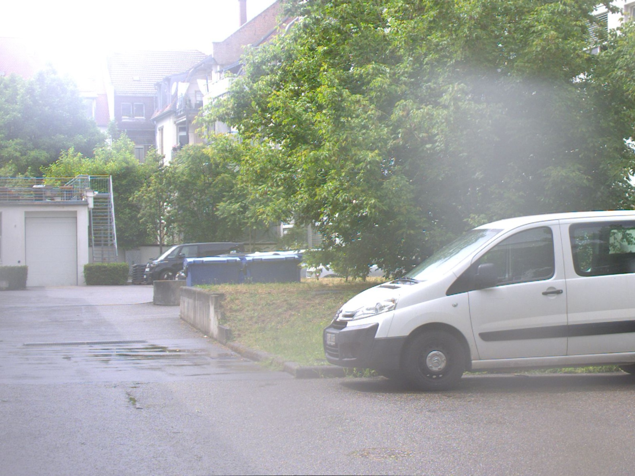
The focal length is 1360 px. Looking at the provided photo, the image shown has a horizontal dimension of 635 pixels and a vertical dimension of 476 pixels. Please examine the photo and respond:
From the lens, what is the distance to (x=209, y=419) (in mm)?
11821

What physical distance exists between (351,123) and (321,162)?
816 millimetres

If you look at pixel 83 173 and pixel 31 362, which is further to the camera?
pixel 83 173

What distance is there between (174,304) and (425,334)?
20.0 meters

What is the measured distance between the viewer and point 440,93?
2550cm

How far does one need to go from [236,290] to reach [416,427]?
13.7 metres

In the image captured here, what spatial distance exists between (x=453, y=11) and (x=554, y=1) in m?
1.86

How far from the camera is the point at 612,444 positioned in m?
9.81

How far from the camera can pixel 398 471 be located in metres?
8.74

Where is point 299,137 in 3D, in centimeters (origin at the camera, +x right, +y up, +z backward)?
(-36, 193, -2633)

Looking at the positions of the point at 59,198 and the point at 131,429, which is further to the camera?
the point at 59,198

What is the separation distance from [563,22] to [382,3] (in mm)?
6819

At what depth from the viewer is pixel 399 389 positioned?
14312 millimetres

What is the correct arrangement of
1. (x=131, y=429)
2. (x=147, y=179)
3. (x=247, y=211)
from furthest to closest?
(x=147, y=179) → (x=247, y=211) → (x=131, y=429)

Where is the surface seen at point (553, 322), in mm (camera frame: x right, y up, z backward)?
(2515, -899, -14538)

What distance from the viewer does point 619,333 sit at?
48.2 feet

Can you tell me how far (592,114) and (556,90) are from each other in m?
2.75

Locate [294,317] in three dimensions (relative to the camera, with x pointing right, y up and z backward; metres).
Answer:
(-0.38, -1.30, -22.45)

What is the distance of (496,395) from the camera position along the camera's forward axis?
14198 mm

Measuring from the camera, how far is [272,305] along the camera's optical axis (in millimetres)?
23388

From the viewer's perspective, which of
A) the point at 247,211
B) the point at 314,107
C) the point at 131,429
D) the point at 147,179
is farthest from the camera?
the point at 147,179

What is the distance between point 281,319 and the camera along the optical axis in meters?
22.5

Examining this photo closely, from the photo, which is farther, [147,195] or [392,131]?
[147,195]
